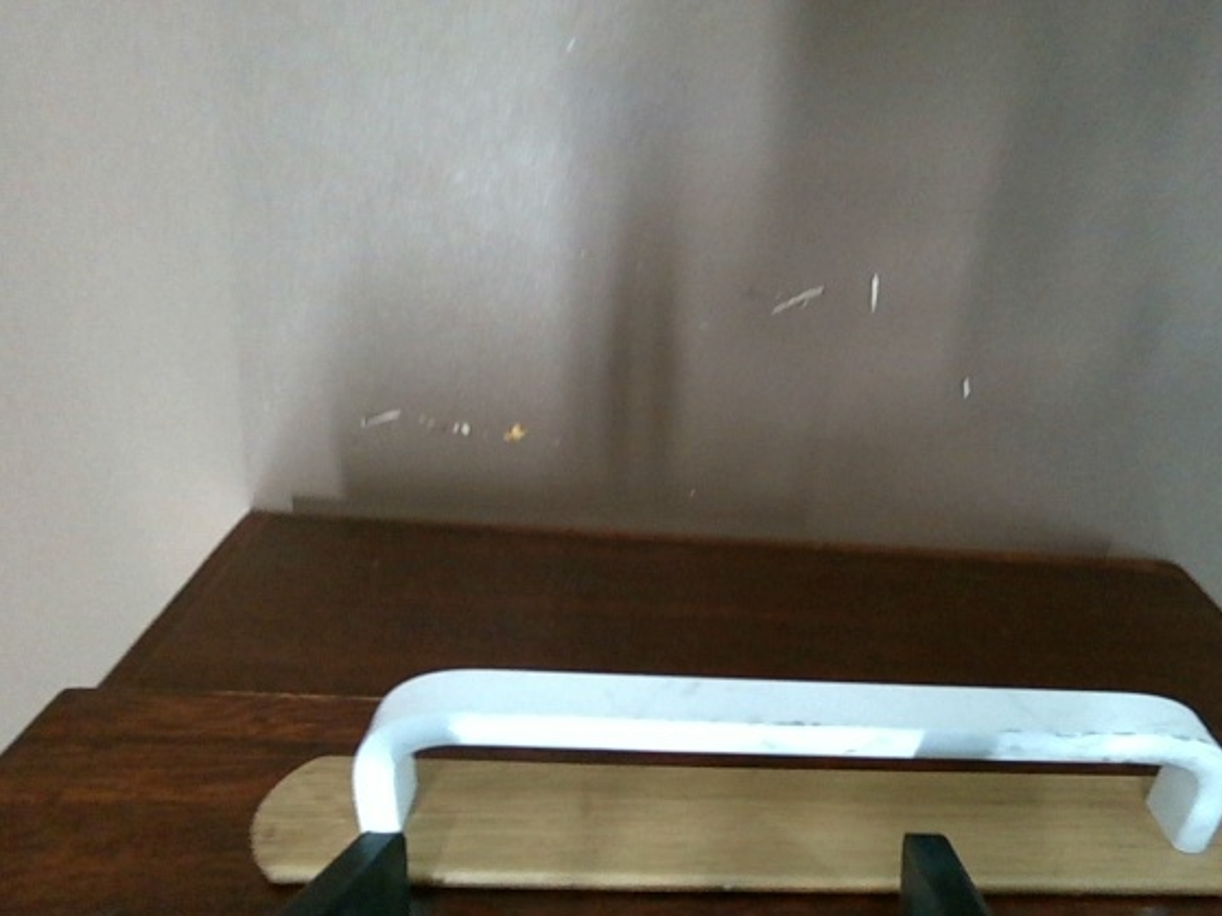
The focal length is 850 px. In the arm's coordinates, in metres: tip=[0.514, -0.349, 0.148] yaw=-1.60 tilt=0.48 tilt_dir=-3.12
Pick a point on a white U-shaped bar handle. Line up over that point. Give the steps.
White U-shaped bar handle: at (449, 709)
Where the gripper would land: (653, 854)
Error right in the image ≈ -0.033 m
Error up in the image ≈ 0.038 m
Image right, in the arm's axes = (cos(yaw), sin(yaw)) = (cos(-1.60), sin(-1.60)) = (-0.029, -1.000)
Image up, in the arm's axes = (-sin(yaw), cos(yaw)) = (1.000, -0.029)
Move = error right × image right + error up × image up = -0.033 × (-0.029, -1.000) + 0.038 × (1.000, -0.029) = (0.039, 0.032) m
Target = tip + move = (0.514, -0.349) + (0.039, 0.032) = (0.553, -0.317) m
Length of the move = √(0.039² + 0.032²) = 0.050 m
Lined up before the move (within 0.02 m)? 0.050 ≥ 0.02, so no
